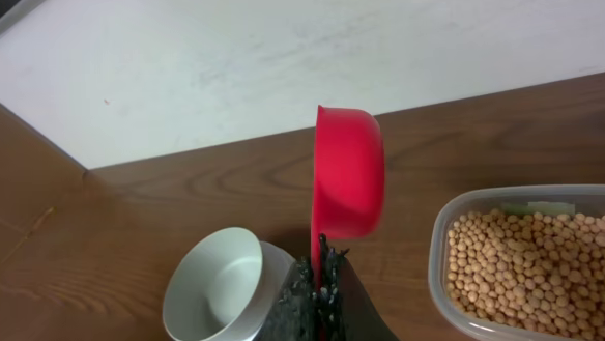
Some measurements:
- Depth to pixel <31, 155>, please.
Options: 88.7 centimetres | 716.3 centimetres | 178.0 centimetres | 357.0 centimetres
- 88.7 centimetres
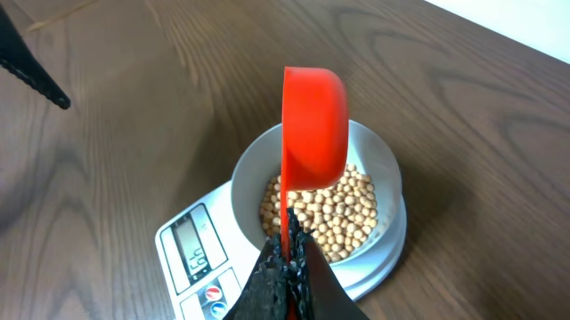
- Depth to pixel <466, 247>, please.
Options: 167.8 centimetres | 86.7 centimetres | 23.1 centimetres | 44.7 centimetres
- 23.1 centimetres
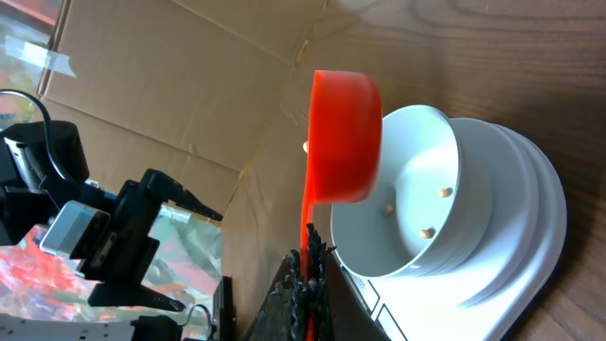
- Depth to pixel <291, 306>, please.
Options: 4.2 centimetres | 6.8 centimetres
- 6.8 centimetres
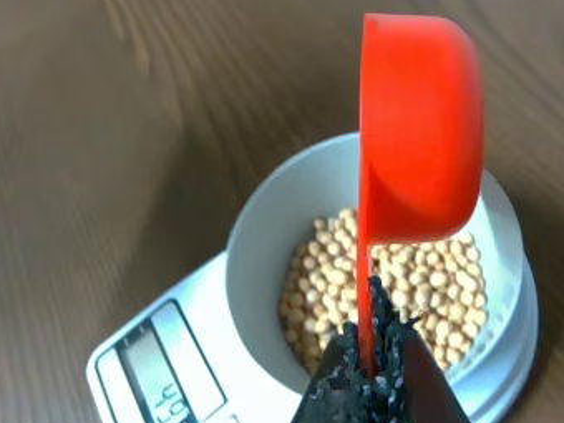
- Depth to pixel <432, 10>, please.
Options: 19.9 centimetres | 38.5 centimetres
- 38.5 centimetres
